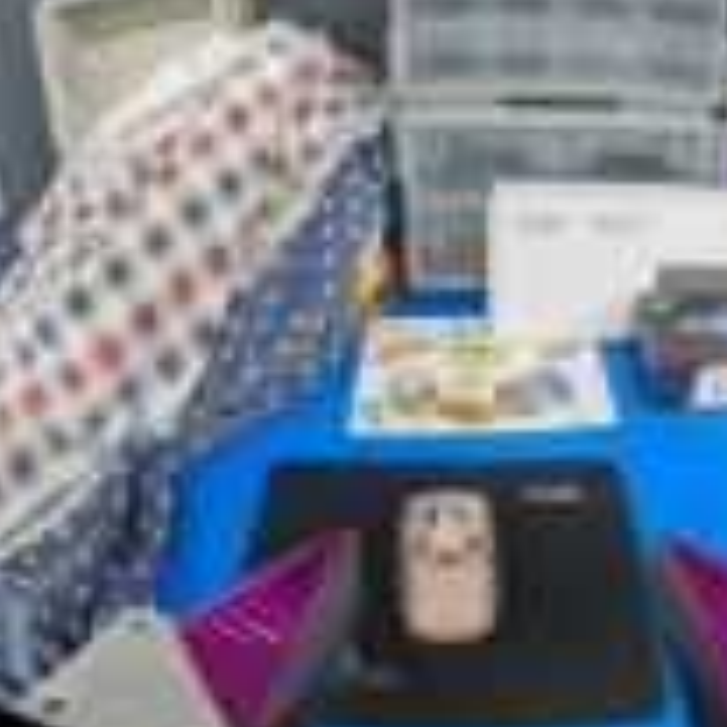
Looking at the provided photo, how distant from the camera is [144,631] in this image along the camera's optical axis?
105 millimetres

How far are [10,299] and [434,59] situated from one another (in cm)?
41.1

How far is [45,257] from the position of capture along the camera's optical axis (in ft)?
1.528

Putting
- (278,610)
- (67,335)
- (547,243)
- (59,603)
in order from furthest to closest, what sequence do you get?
(547,243), (67,335), (59,603), (278,610)

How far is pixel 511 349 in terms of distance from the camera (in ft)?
1.775

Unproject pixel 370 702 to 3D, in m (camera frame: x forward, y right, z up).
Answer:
(0.323, -0.006, -0.198)

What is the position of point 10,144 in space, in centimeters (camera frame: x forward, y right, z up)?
(78.9, -56.5, 30.7)

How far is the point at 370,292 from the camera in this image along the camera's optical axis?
0.585 metres

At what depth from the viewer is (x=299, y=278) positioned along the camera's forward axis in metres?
0.500

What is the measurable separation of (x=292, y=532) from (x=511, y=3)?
0.438 metres

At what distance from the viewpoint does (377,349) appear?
56.8 centimetres

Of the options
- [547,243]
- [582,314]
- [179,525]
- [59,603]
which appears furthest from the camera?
[582,314]

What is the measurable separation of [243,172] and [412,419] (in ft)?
0.777

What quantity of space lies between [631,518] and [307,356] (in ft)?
0.920

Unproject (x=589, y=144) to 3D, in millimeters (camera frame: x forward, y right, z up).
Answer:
(486, 191, 190)

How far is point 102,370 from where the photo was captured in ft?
1.349

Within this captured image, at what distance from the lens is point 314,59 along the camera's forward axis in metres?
0.509

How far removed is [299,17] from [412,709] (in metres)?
0.656

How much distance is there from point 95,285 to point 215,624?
1.147ft

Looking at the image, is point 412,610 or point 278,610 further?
point 412,610

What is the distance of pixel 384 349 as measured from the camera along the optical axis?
0.567m

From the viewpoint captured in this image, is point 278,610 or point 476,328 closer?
point 278,610

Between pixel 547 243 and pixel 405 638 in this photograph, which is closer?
pixel 405 638
